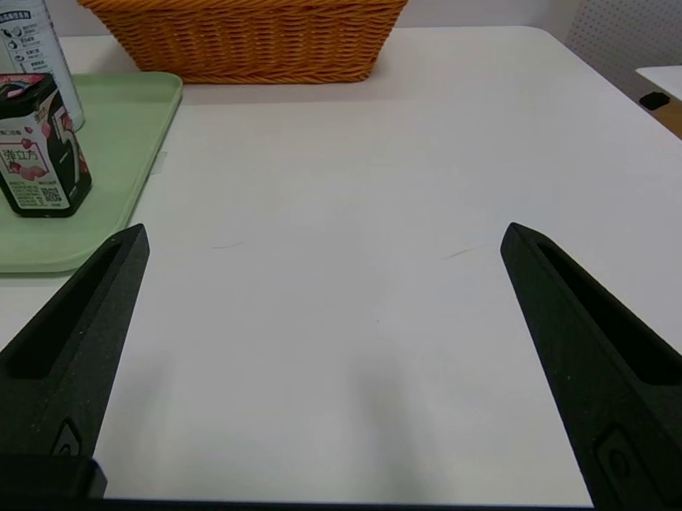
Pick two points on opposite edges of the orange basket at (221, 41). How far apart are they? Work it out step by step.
Actual span ≈ 24.1 cm
Edge pixels: (118, 41), (384, 41)
Span in the image = 384 - 118 = 266 px
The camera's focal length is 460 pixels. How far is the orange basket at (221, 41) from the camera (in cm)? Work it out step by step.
Distance from the camera = focal length × actual span / span in the image = 460 × 24.1 / 266 = 41.7 cm
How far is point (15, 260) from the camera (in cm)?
26.1
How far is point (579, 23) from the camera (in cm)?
58.5
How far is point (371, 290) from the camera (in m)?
0.240
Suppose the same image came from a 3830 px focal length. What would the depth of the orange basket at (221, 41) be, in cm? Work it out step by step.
Distance from the camera = focal length × actual span / span in the image = 3830 × 24.1 / 266 = 347.0 cm
